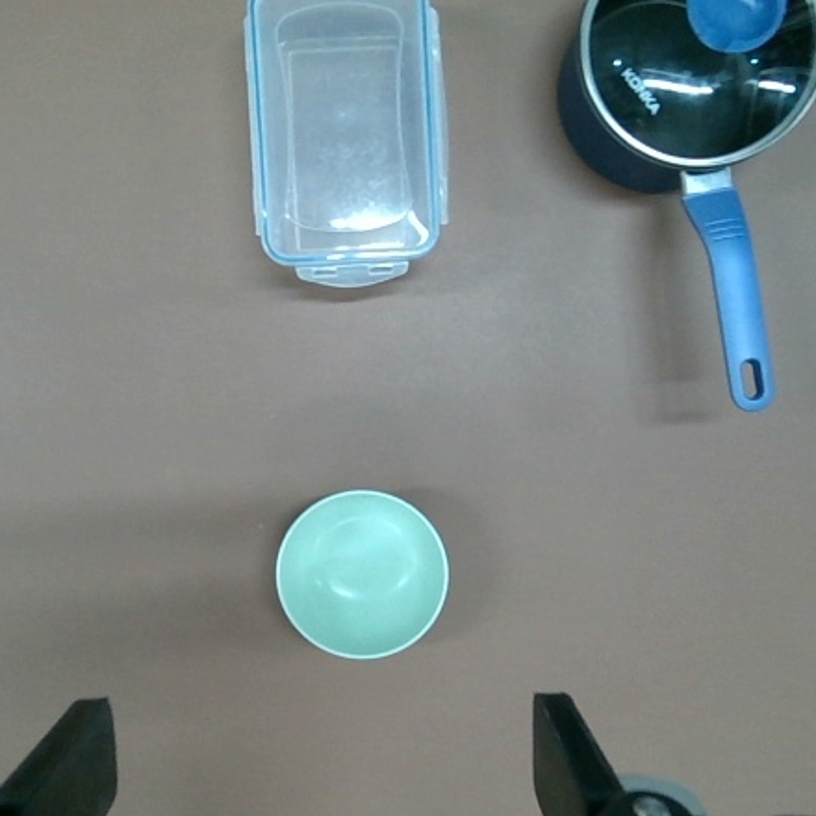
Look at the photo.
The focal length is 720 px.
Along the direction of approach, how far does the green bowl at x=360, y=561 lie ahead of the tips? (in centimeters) 43.7 centimeters
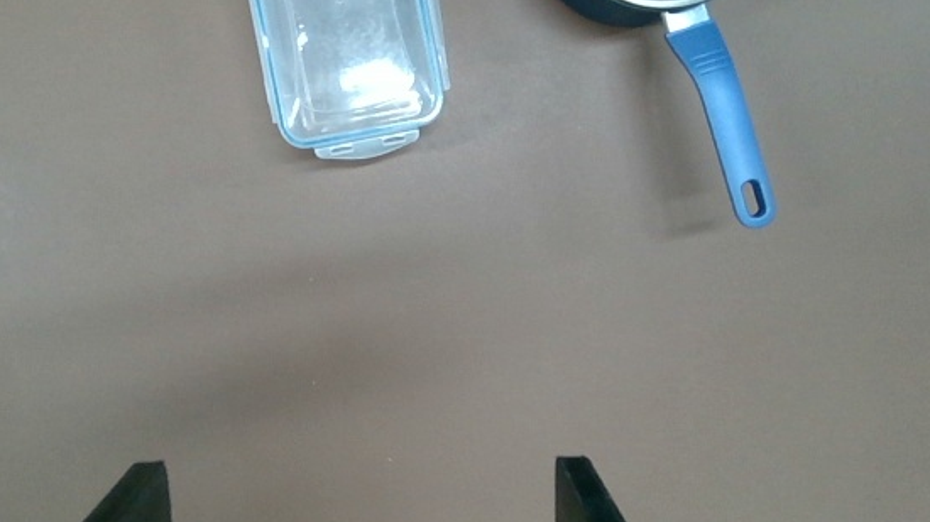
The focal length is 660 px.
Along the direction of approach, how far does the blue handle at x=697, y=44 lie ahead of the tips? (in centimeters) 34.8 centimeters
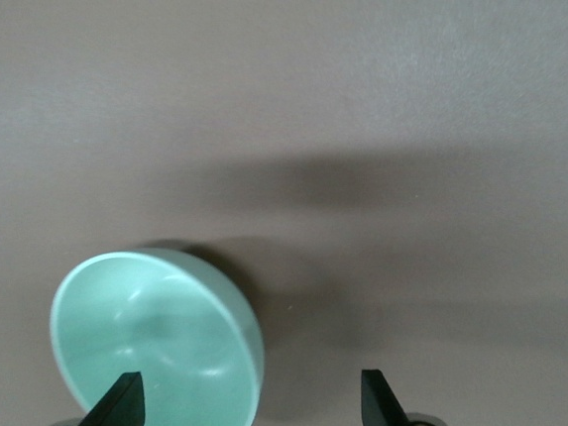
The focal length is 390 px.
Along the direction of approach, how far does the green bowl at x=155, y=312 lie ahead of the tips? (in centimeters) 10.2 centimeters
